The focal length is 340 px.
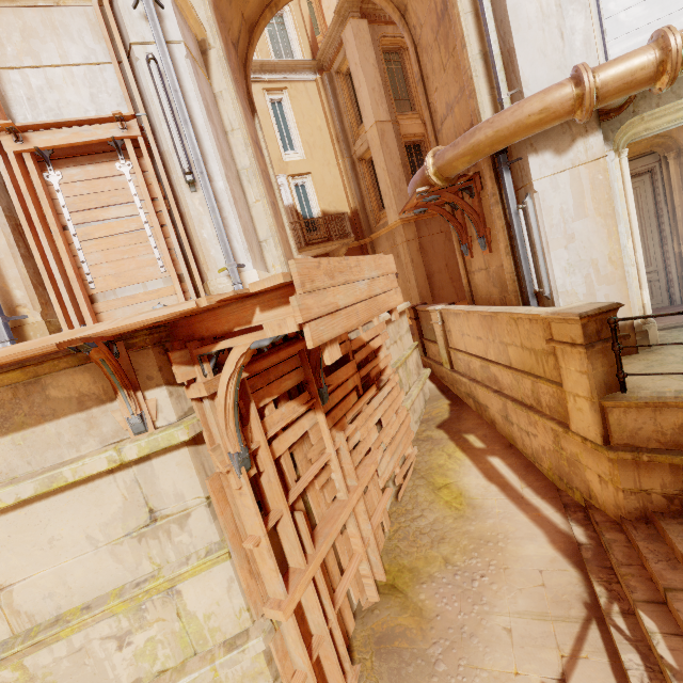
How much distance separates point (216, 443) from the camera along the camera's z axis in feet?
10.7

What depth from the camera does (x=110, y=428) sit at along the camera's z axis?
3000 millimetres

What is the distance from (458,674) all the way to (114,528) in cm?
407

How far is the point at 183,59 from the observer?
475 centimetres

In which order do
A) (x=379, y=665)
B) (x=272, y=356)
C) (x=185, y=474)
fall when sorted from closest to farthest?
(x=185, y=474) → (x=272, y=356) → (x=379, y=665)

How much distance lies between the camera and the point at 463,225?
7957 millimetres

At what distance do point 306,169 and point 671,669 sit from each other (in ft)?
58.4

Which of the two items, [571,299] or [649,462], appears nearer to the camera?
[649,462]

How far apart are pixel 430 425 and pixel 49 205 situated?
28.3 ft

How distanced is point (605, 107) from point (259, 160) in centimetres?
616

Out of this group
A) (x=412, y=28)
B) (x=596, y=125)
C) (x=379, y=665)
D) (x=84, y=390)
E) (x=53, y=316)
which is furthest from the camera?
(x=412, y=28)

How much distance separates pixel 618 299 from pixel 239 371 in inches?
235

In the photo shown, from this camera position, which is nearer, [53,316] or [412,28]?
[53,316]

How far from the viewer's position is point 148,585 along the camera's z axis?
9.93 feet

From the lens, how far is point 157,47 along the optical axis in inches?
173

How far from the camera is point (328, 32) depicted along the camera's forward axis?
14.3m

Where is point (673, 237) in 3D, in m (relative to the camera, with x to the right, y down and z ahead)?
(7.00, -2.19, 7.20)

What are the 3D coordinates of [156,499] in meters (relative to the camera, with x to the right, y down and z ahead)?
(-1.70, 1.46, 3.14)

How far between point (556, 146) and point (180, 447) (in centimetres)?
667

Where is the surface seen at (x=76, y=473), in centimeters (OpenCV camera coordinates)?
(-216, 107, 279)

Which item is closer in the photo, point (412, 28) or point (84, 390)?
point (84, 390)

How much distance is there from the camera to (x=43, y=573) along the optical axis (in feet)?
9.46

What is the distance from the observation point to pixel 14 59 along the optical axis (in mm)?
4410
